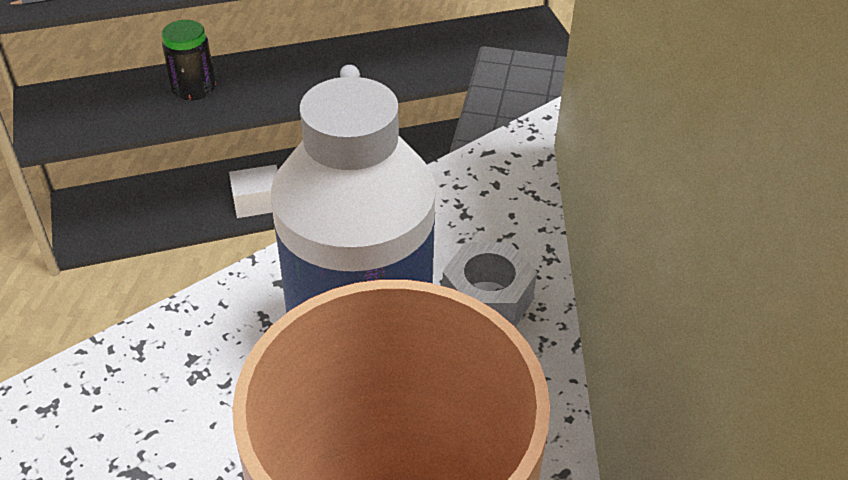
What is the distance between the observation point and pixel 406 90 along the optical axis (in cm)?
147.2

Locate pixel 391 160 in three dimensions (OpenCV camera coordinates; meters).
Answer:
(-0.010, -0.025, 0.298)

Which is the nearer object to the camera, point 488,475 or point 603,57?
point 488,475

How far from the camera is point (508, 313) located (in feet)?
1.200

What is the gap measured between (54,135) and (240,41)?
64.9 cm

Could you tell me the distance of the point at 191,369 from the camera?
358 millimetres

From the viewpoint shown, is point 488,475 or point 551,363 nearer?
point 488,475

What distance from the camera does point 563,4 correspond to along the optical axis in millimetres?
2076

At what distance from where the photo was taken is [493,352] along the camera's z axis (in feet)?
0.801

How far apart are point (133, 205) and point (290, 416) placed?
1.413 m

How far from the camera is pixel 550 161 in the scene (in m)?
0.446

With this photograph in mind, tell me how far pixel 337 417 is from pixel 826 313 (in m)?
0.161

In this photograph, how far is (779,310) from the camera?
0.167m

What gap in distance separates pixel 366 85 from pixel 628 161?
0.085 metres

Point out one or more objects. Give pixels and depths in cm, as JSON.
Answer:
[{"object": "nut", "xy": [493, 270], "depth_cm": 38.6}]

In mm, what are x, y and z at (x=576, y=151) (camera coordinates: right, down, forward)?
(62, -36, 388)

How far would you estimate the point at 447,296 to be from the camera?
0.796 ft

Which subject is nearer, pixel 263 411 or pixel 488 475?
pixel 263 411
